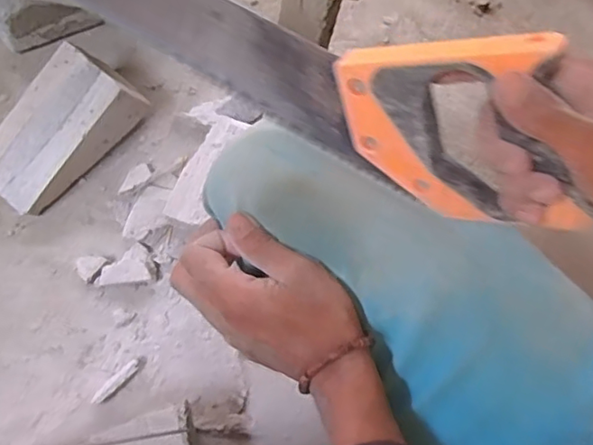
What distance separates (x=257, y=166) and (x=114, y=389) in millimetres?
401

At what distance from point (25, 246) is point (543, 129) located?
0.636 meters

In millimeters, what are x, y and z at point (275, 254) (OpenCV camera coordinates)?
(-13, 20, 377)

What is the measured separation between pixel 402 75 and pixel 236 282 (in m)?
0.159

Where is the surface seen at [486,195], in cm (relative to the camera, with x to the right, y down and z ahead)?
(11.4, -1.6, 35.3)

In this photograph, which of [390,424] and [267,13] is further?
[267,13]

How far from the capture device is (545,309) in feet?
1.267

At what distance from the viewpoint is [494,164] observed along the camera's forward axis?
12.83 inches

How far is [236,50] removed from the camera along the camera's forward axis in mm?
378

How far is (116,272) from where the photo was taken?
0.706 m

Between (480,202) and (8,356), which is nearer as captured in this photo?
(480,202)

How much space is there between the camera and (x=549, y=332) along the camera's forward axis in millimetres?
383

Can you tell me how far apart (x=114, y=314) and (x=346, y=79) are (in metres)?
0.475

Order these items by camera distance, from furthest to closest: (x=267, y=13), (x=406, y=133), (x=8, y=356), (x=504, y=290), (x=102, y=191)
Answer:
1. (x=267, y=13)
2. (x=102, y=191)
3. (x=8, y=356)
4. (x=504, y=290)
5. (x=406, y=133)

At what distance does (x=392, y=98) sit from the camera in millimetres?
337

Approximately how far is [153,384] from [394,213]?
412 mm

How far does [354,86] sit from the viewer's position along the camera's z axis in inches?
13.57

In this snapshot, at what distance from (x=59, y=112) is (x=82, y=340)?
0.275 m

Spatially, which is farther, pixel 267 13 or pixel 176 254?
pixel 267 13

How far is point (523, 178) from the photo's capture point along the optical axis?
321mm

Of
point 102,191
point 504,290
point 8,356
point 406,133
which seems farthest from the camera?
point 102,191

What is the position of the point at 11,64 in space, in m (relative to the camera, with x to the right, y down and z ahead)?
(-0.395, -0.219, 0.805)

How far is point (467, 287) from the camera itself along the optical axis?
0.373 m
